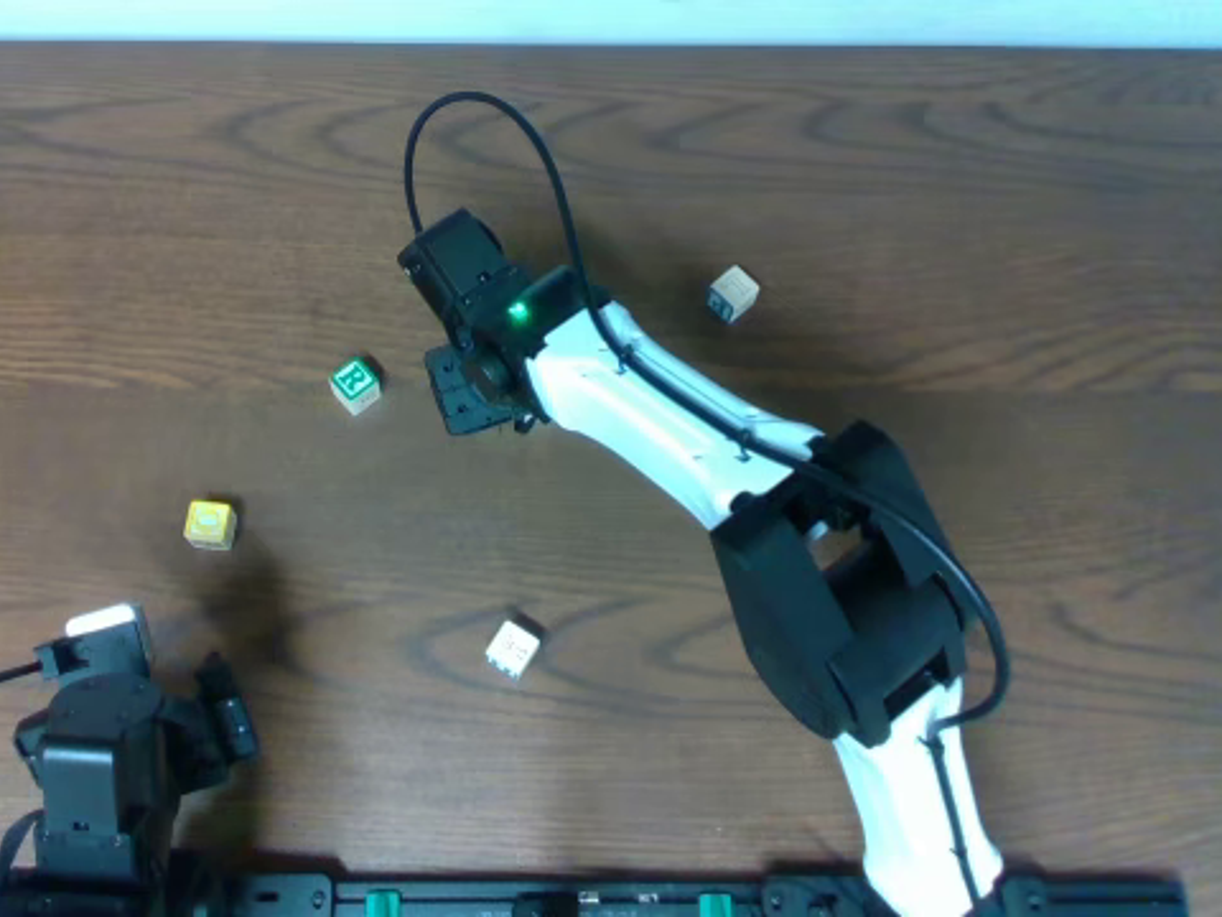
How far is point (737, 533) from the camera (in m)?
0.506
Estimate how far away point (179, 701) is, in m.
0.710
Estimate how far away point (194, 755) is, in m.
0.724
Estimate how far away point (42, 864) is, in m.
0.596
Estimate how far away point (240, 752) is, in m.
0.753
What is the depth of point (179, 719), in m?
0.713
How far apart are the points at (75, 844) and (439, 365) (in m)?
0.395
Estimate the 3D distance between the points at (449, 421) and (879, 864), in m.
0.401
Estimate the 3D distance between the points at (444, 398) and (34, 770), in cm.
36.1
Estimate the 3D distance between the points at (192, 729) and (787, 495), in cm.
40.6
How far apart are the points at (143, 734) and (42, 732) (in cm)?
14.7
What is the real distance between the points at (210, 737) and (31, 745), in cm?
11.2
